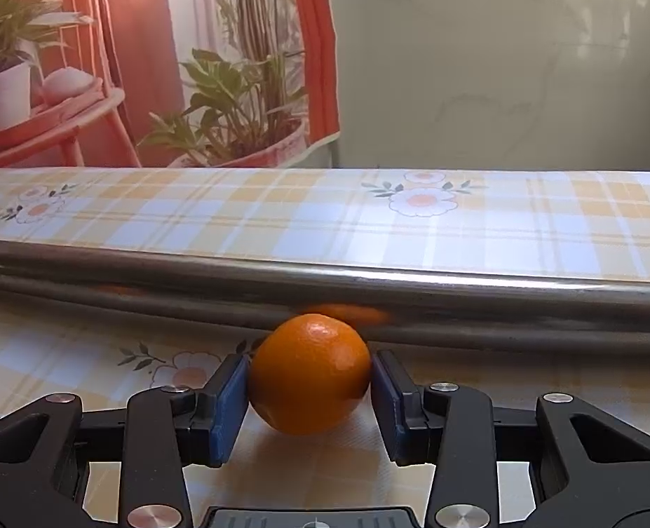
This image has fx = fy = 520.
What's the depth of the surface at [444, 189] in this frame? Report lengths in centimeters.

30.5 centimeters from the camera.

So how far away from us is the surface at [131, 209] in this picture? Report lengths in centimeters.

About 32.5 centimeters from the camera.

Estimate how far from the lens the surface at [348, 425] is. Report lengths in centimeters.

The camera is 17.0 centimeters from the surface at [348, 425].

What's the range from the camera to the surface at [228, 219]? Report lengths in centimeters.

It's about 29.9 centimeters away.

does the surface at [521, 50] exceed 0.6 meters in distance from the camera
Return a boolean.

True

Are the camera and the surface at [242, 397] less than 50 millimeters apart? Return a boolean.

False

